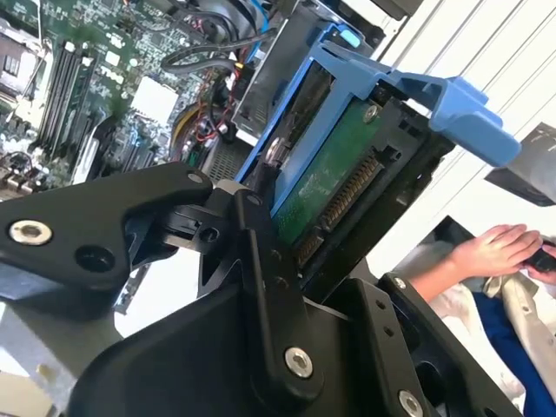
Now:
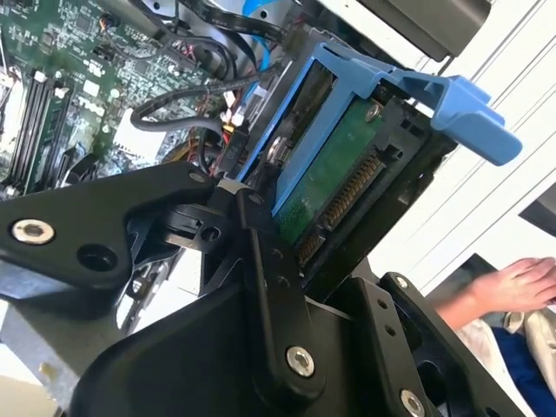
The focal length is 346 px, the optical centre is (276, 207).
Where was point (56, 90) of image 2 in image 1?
[84, 59]
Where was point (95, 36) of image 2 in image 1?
[117, 12]
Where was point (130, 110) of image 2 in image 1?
[146, 78]
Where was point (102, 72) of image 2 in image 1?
[122, 44]
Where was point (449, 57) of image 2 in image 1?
[406, 17]
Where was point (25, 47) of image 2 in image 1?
[56, 21]
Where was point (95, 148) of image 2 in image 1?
[115, 111]
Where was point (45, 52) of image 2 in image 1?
[74, 26]
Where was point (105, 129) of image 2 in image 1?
[123, 96]
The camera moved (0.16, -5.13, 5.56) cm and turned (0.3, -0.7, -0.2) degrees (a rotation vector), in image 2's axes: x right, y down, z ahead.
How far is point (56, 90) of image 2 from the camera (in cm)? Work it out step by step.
In image 1: (84, 59)
Lens distortion: small
Without the rotation = (84, 59) rotated by (-0.3, 0.7, 0.2) degrees = (90, 61)
Shift in x = 90 - 56 = 34 px
Pixels from centre = 90 - 276 = -186 px
Depth = (focal length * move right - pixels from centre * move ahead) / shift = (346 * 0.16 - (-186) * 5.56) / 34 = (55.36 - (-1034.16)) / 34 = 1089.52 / 34 = 32.0 cm
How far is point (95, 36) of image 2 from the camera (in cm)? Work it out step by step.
In image 1: (117, 12)
Lens distortion: small
Without the rotation = (117, 12) rotated by (-0.3, 0.7, 0.2) degrees = (123, 15)
Shift in x = 123 - 95 = 28 px
Pixels from centre = 123 - 276 = -153 px
Depth = (focal length * move right - pixels from centre * move ahead) / shift = (346 * 0.16 - (-153) * 5.56) / 28 = (55.36 - (-850.68)) / 28 = 906.04 / 28 = 32.4 cm
